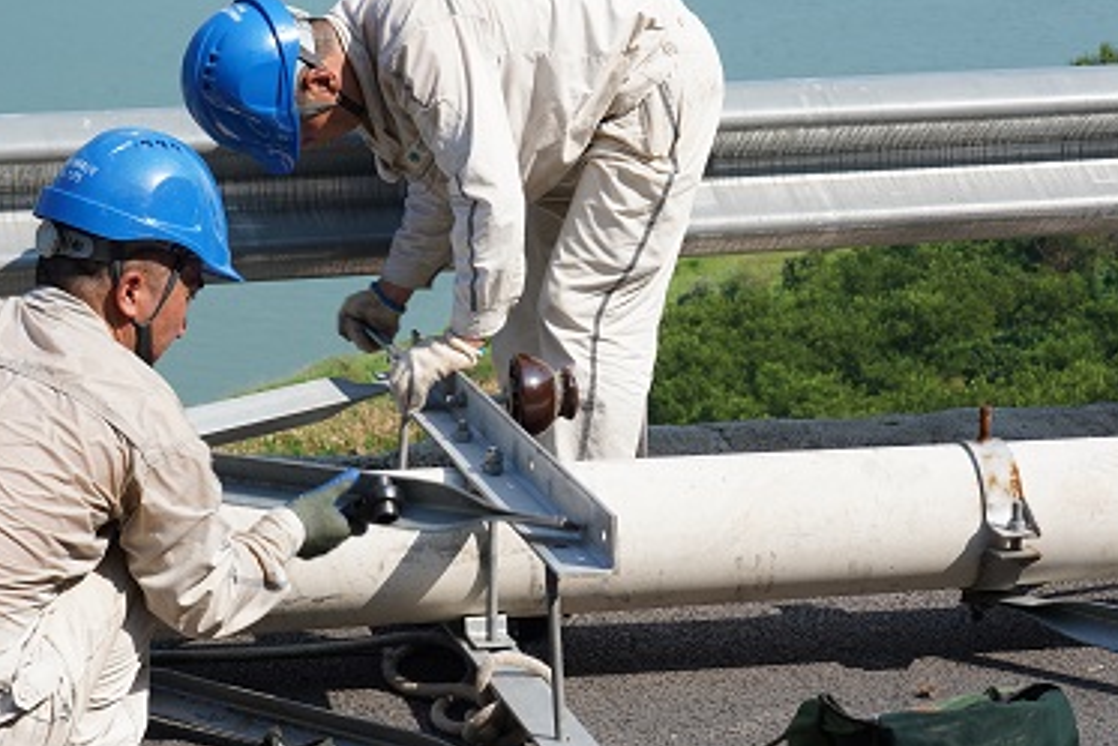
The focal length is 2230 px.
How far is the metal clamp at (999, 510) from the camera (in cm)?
450.4
